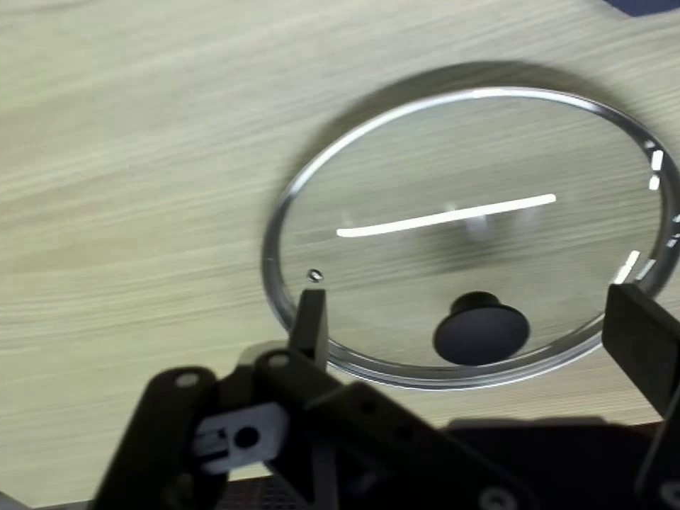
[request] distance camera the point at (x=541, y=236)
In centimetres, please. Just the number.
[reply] 34.1
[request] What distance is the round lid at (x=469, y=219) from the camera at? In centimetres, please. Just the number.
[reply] 33.3
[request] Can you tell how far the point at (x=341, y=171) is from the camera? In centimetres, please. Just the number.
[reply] 31.1
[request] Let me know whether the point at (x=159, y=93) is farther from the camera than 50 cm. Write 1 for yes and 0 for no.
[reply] 0
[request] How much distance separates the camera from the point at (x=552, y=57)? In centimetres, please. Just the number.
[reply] 26.0
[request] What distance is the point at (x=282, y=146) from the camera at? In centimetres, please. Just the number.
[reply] 30.1
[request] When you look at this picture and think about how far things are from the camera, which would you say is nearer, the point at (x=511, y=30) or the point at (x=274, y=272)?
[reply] point at (x=511, y=30)
